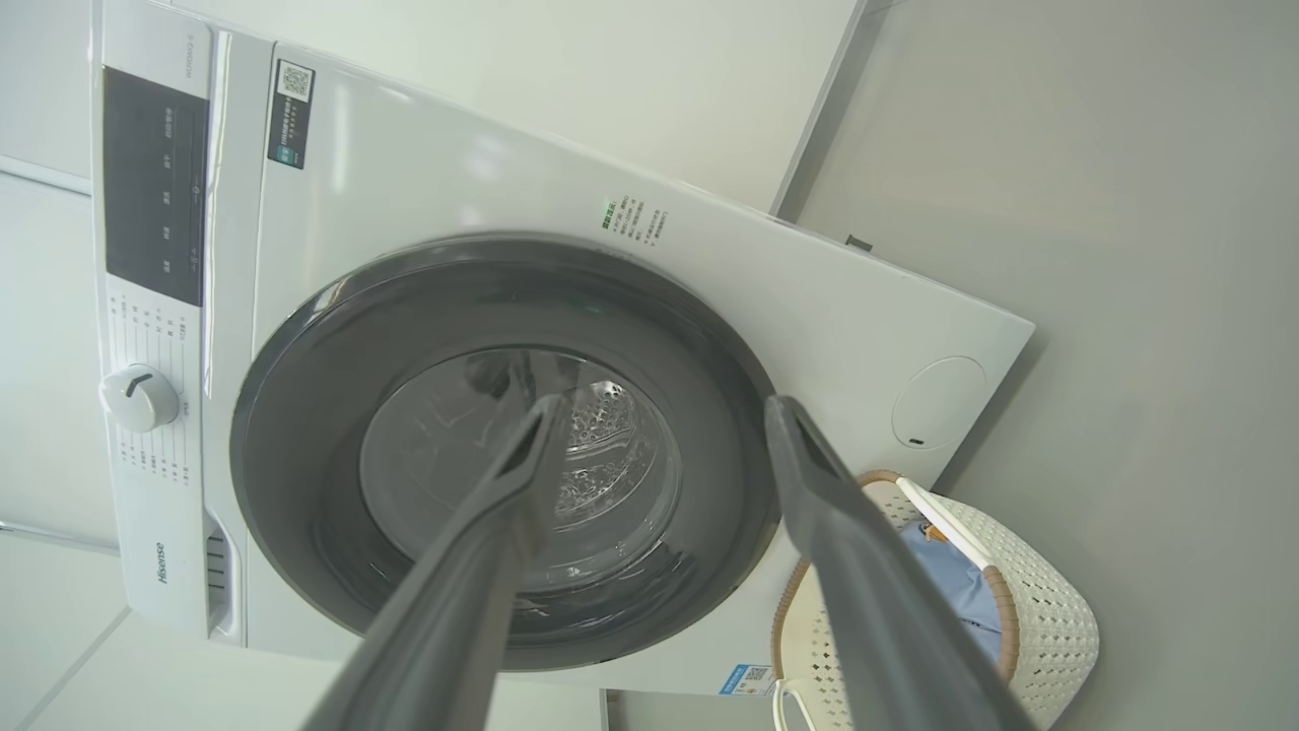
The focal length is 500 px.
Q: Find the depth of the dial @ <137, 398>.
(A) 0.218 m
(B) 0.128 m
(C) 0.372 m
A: C
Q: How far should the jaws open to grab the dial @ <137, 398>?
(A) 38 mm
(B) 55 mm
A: B
